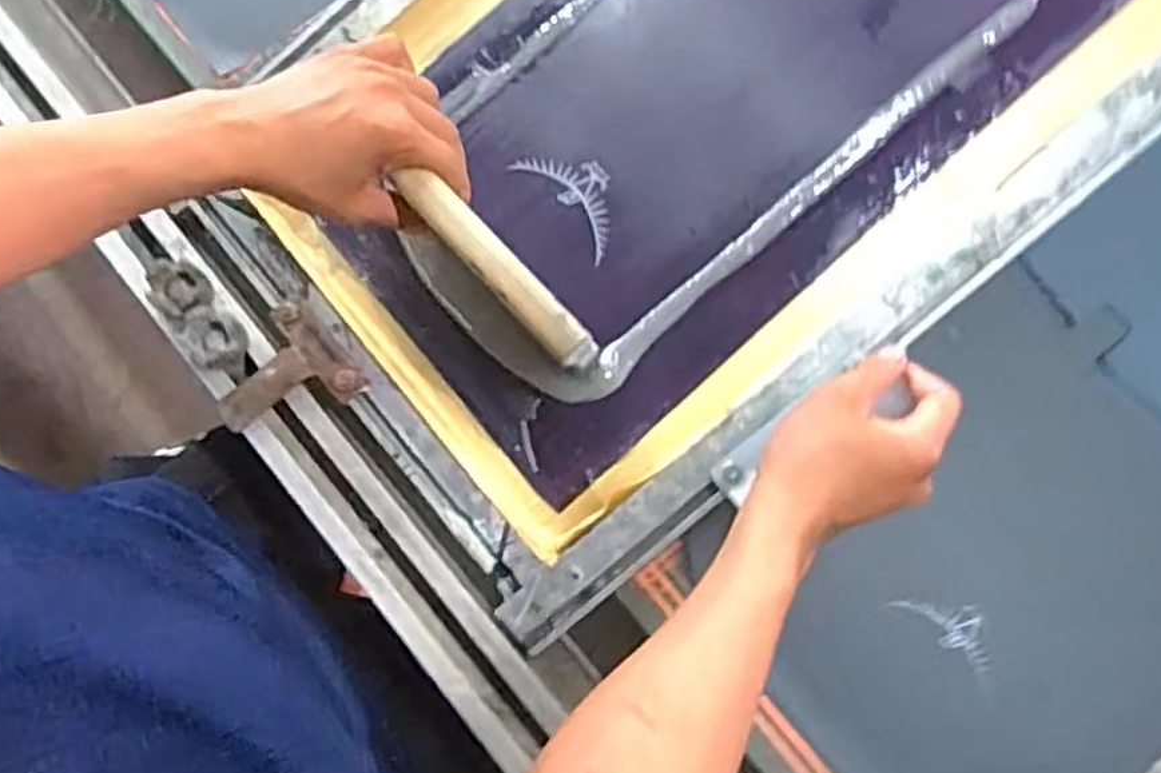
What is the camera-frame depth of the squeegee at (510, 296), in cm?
53.4
